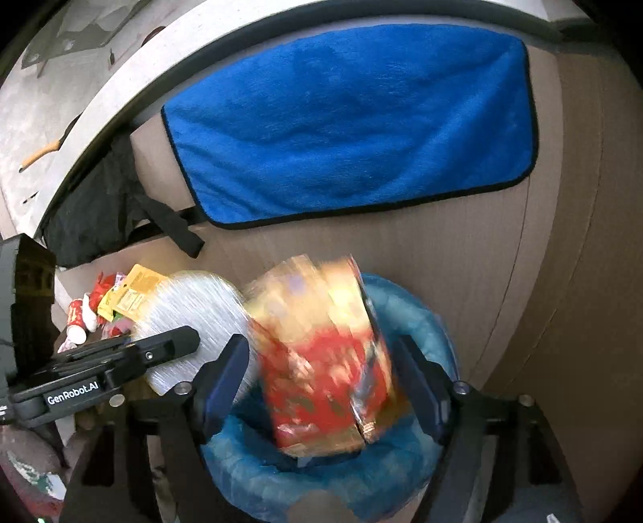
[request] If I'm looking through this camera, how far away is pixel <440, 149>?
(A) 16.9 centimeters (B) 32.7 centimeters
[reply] (A) 16.9 centimeters
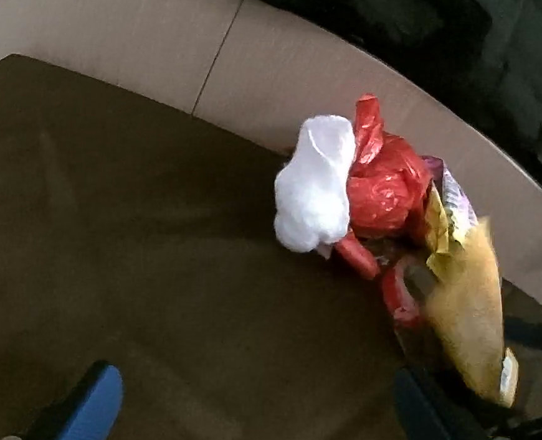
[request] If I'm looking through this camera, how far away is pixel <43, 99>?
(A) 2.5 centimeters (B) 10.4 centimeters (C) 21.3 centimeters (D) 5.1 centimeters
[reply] (C) 21.3 centimeters
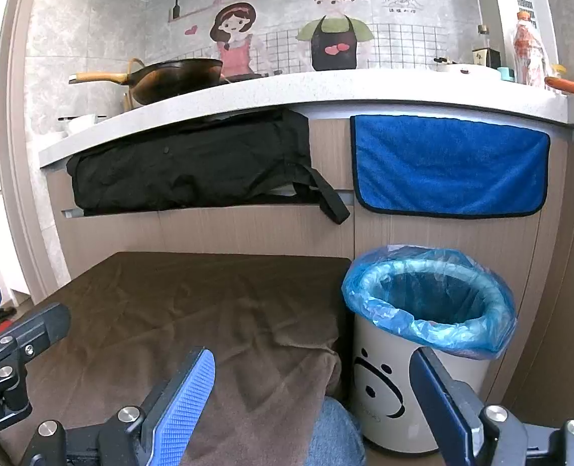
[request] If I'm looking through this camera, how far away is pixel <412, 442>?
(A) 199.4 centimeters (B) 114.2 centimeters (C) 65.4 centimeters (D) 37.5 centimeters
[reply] (D) 37.5 centimeters
